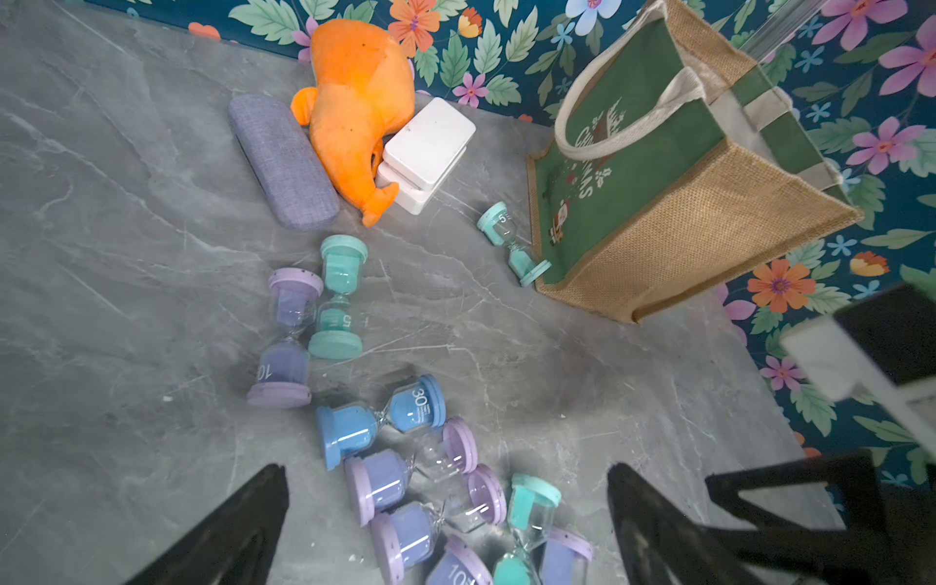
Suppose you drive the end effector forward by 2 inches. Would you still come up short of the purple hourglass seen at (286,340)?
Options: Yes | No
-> Yes
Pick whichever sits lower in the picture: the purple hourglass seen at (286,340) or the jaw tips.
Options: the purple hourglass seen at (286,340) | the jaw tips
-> the jaw tips
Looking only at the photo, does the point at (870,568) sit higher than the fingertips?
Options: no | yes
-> no
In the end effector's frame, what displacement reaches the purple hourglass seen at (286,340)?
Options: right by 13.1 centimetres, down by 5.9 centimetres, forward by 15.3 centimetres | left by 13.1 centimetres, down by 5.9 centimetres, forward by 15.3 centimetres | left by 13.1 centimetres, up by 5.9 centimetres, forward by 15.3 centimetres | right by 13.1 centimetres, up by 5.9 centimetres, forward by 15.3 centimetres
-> left by 13.1 centimetres, down by 5.9 centimetres, forward by 15.3 centimetres
